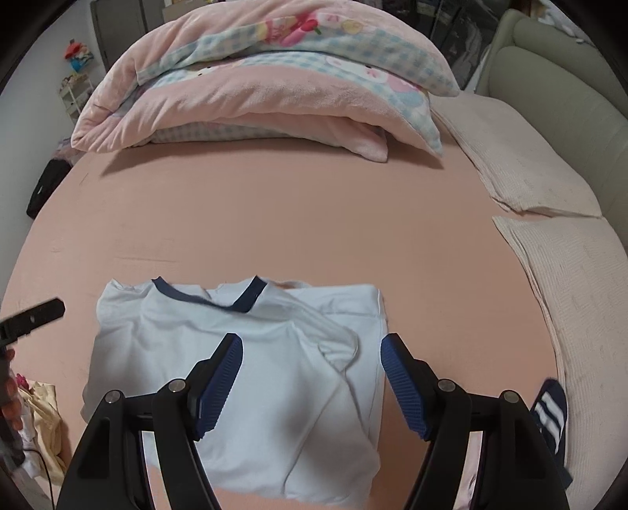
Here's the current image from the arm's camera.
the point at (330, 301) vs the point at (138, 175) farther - the point at (138, 175)
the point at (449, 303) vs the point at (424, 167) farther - the point at (424, 167)
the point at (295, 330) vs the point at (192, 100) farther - the point at (192, 100)
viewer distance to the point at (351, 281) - 11.4 inches
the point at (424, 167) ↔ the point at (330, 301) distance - 13.6 inches
